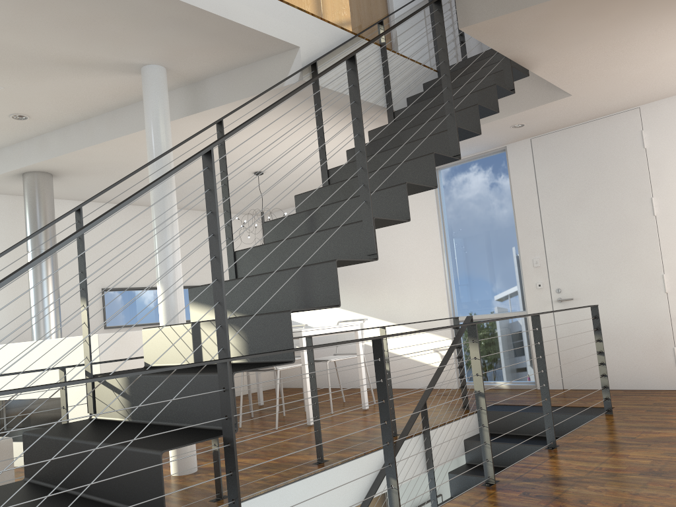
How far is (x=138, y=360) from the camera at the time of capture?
13.1 feet

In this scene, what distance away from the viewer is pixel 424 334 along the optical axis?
5899 millimetres

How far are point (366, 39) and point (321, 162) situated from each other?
43.2 inches

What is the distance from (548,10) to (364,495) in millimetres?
2777

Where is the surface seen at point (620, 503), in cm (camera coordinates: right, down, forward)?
(105, 87, 218)

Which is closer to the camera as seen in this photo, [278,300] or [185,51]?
[278,300]

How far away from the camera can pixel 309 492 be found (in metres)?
3.06

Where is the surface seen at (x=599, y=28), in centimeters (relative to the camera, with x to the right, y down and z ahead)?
(141, -130, 316)

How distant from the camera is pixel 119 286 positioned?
599cm

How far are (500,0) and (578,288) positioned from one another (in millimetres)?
2745

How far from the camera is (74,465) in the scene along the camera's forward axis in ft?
5.93

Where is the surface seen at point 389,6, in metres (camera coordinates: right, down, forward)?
(0.38, -1.97, 4.39)

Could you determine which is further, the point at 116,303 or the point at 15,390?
the point at 116,303

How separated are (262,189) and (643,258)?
3.59 m

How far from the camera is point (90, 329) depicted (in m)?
5.71

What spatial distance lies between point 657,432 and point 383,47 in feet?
9.66

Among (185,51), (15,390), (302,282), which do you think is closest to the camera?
(15,390)

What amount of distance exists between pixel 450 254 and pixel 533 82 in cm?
192

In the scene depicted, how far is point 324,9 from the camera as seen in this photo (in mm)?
3806

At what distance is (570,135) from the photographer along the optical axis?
4.92 meters

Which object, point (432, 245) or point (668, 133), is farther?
point (432, 245)

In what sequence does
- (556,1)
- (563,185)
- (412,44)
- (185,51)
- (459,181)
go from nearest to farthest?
(556,1) → (185,51) → (412,44) → (563,185) → (459,181)

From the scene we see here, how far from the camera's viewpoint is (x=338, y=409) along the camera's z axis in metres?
5.11
